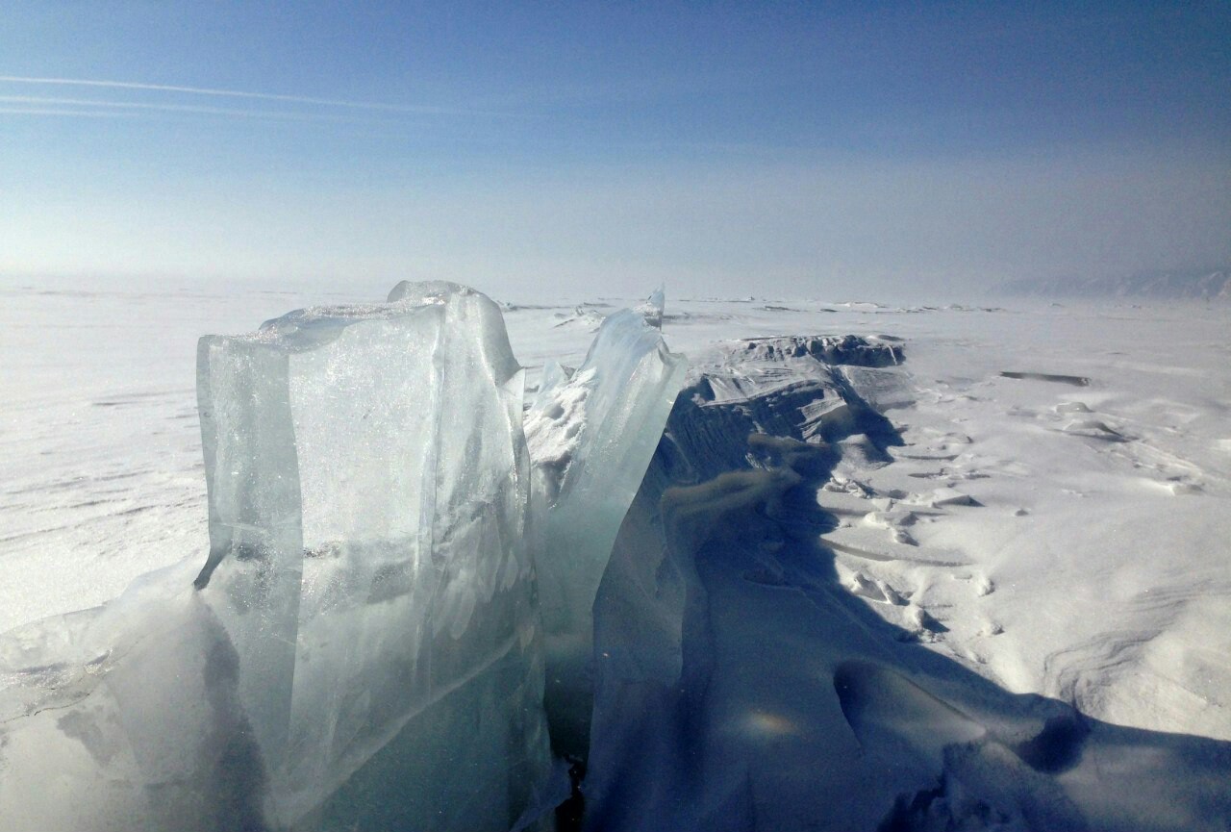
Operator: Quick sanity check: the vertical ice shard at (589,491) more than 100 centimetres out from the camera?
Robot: Yep.
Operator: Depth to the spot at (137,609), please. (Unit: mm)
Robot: 1333 millimetres.
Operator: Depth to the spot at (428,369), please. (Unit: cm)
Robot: 138.8 centimetres.
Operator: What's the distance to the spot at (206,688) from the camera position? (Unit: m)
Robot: 1.265 metres.
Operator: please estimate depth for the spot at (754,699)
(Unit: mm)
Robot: 1641 millimetres.
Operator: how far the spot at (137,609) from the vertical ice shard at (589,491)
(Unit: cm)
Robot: 83.1 centimetres.
